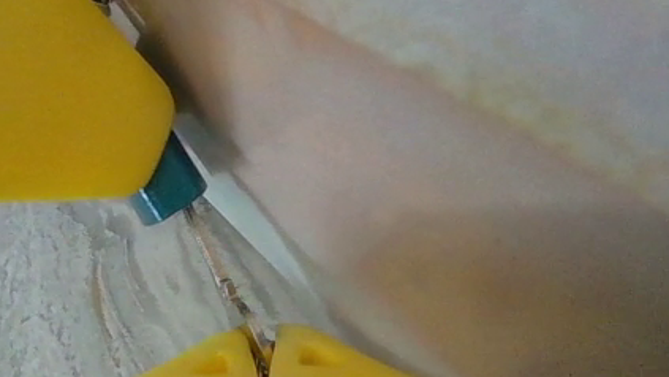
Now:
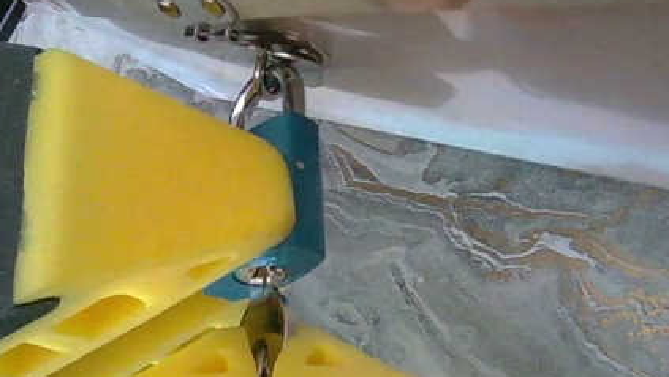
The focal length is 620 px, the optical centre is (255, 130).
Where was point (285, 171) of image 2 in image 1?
moved
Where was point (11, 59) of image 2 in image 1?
moved
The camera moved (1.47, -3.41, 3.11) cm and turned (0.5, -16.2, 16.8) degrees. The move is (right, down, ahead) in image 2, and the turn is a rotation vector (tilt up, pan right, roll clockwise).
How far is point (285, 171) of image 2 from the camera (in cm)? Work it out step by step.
In image 1: it moved, so can't triangulate
Depth by eye ≈ 9.5 cm
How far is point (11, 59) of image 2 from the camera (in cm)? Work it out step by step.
In image 1: it moved, so can't triangulate
Depth by eye ≈ 8.1 cm
